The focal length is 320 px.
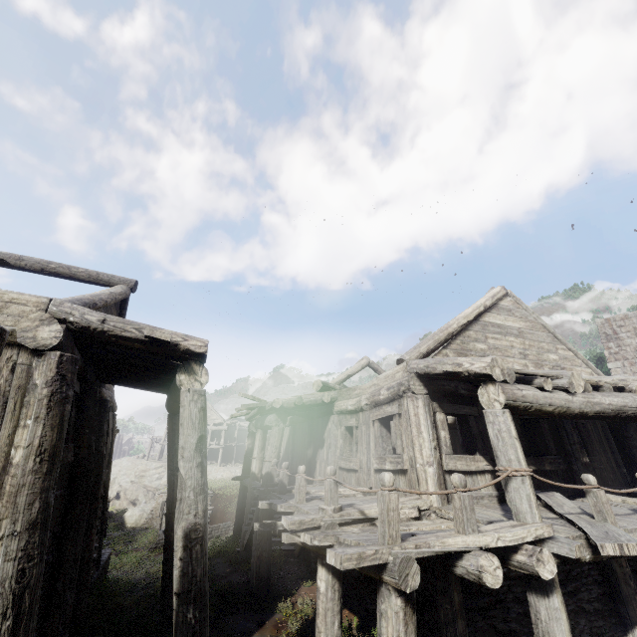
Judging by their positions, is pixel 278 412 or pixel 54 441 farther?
pixel 278 412

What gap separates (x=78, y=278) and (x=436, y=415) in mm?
10705

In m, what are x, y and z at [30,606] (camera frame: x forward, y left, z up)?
(3.74, 3.39, -3.39)

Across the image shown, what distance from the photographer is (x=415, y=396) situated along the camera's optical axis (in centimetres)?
731

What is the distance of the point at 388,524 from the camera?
3.86 meters

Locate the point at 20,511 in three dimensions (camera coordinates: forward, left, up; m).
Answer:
(3.92, 3.67, -2.37)

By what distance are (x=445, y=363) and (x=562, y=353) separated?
6630 millimetres

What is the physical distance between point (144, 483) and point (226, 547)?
120 ft

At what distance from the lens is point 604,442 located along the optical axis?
31.2 ft

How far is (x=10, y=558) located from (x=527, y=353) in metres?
12.0

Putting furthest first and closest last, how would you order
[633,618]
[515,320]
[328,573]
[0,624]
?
[515,320] → [633,618] → [328,573] → [0,624]

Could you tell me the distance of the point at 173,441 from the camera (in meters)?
8.88

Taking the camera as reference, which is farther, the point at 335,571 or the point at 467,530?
the point at 335,571

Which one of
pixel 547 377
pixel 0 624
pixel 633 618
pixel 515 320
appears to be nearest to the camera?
pixel 0 624

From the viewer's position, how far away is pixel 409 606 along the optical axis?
353 cm

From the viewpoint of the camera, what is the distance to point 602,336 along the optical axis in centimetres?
2080

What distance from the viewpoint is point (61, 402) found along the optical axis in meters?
4.57

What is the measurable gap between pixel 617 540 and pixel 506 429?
1768mm

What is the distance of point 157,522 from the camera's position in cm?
2722

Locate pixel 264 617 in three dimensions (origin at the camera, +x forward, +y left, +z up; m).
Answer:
(7.74, 1.32, -7.27)

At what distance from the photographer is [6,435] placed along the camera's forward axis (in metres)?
4.23

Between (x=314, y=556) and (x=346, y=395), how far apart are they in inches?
214

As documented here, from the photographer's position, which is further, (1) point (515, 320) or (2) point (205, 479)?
(1) point (515, 320)
